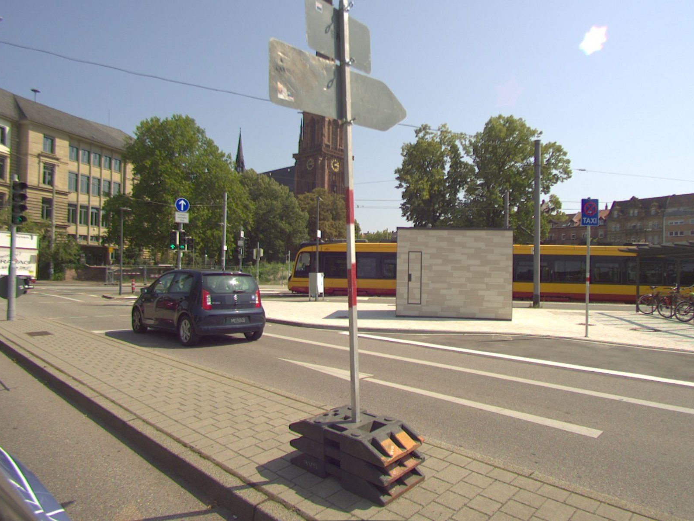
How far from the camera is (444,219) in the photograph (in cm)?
5037

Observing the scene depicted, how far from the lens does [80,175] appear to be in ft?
209

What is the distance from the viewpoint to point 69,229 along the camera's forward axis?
6132 centimetres

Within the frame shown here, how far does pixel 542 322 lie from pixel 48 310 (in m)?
18.2

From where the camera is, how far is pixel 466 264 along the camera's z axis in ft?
44.8

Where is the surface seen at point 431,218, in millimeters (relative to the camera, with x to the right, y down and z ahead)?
(10334, -4959, 52285)

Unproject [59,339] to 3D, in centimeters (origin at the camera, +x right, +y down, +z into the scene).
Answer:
(-554, 148, 858)

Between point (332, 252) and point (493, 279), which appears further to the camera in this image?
point (332, 252)

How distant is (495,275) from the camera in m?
13.5

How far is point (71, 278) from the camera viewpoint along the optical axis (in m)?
49.5

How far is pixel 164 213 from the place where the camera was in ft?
167

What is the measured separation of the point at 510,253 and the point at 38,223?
6345cm

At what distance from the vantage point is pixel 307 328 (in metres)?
11.8

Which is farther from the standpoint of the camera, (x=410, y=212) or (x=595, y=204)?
(x=410, y=212)

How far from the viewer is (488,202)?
48.3 m

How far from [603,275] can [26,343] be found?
91.5 ft

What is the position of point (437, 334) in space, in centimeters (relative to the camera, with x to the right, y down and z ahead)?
(224, 178, 1060)

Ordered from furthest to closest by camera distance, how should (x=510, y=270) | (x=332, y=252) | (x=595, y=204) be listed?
(x=332, y=252), (x=510, y=270), (x=595, y=204)

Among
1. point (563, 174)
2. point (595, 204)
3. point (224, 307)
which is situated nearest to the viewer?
point (224, 307)

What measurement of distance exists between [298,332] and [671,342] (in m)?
8.90

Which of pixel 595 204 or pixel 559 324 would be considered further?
pixel 559 324

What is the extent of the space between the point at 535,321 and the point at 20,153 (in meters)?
66.5

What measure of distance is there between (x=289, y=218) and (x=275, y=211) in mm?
3646
